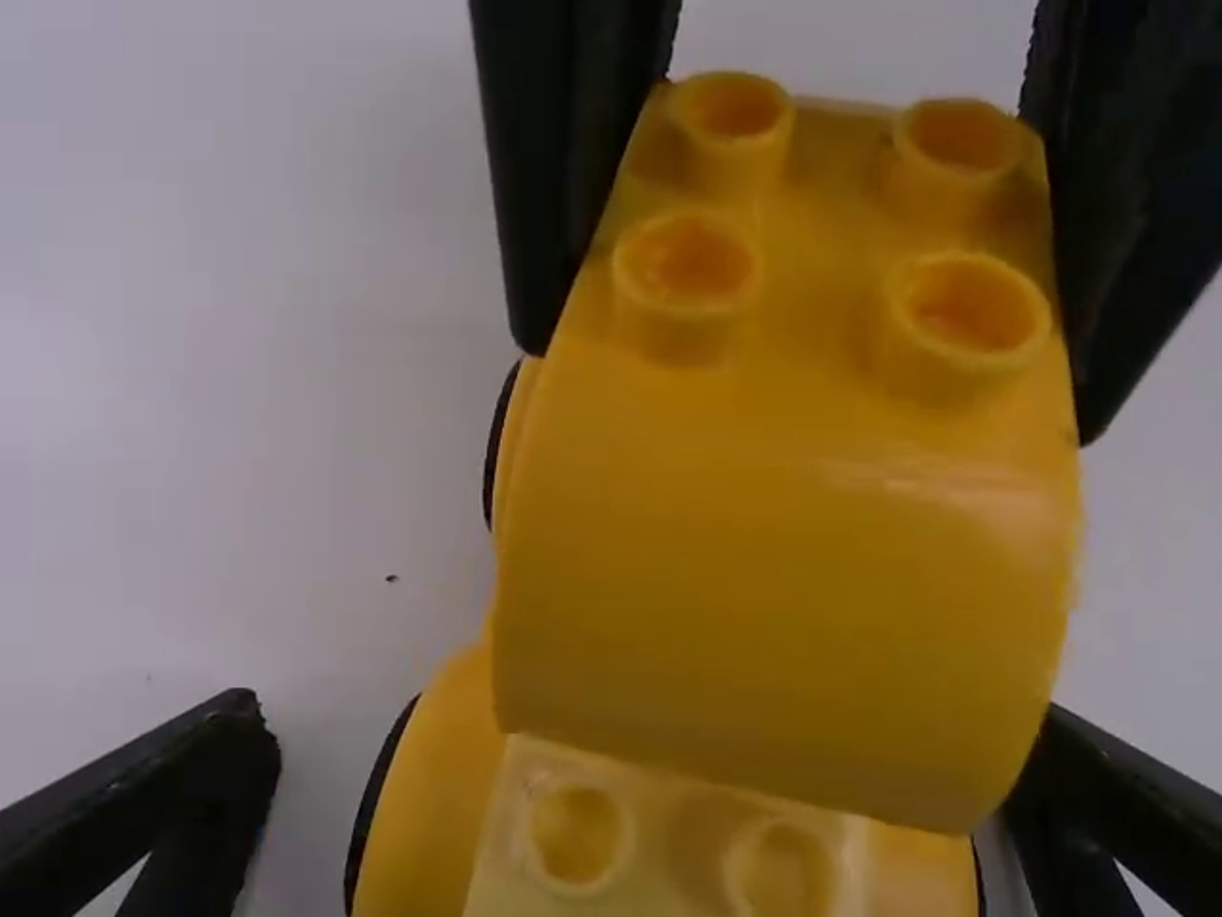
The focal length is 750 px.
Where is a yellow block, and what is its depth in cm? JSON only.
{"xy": [791, 514], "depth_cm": 4.2}
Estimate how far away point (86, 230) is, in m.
0.145
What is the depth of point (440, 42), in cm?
17.3
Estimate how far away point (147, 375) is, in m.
0.129
